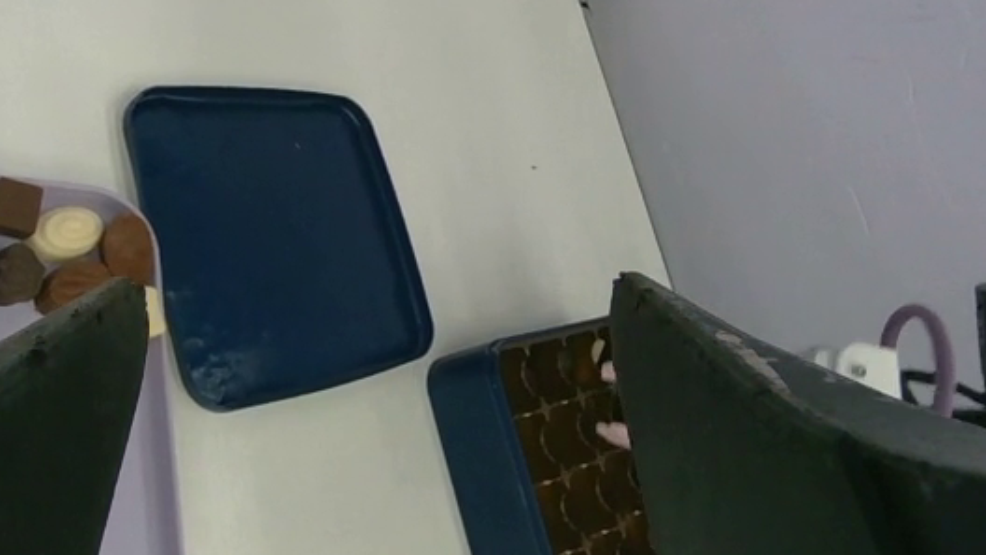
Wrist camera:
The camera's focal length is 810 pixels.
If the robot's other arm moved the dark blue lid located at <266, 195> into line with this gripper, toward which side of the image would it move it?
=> right
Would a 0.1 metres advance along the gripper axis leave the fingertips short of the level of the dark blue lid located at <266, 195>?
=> yes
